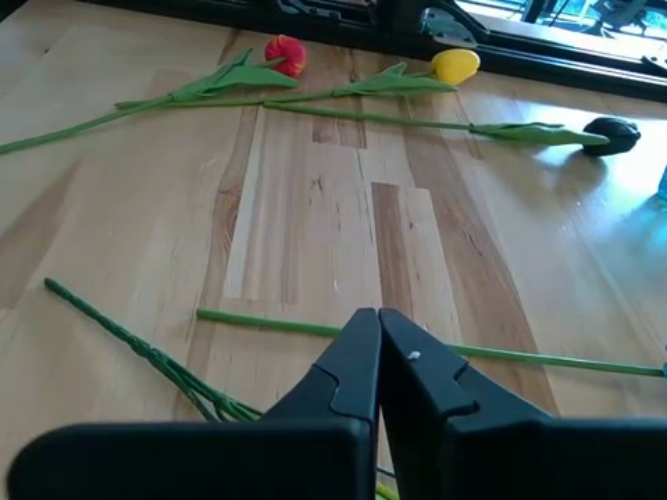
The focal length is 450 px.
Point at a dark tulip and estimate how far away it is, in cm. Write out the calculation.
Location: (619, 129)
Edge pixels: (612, 117), (612, 154)
Size in the image = 154 − 117 = 37 px
Real size ≈ 3.3 cm
Depth = focal length × real size / size in the image = 450 × 3.3 / 37 = 40.1 cm
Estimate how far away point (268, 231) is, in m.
0.275
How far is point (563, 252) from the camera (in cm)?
31.5
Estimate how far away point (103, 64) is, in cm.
36.7
